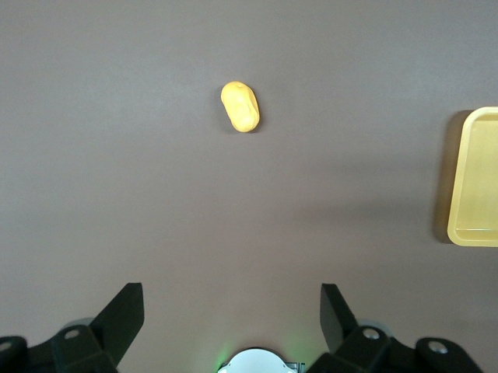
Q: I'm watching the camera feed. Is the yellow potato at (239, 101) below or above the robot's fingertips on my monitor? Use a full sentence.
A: The yellow potato at (239, 101) appears above the robot's fingertips in the shot.
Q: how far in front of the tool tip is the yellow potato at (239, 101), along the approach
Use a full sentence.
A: The remaining forward travel before the fingers are even with the yellow potato at (239, 101) is 0.363 meters.
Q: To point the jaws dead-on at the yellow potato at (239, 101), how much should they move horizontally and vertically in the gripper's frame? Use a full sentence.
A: To center the yellow potato at (239, 101) on the tool axis, the gripper moves 0.011 meters to the left and 0.181 meters up.
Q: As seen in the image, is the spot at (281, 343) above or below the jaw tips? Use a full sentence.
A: In the image, the spot at (281, 343) is below the jaw tips.
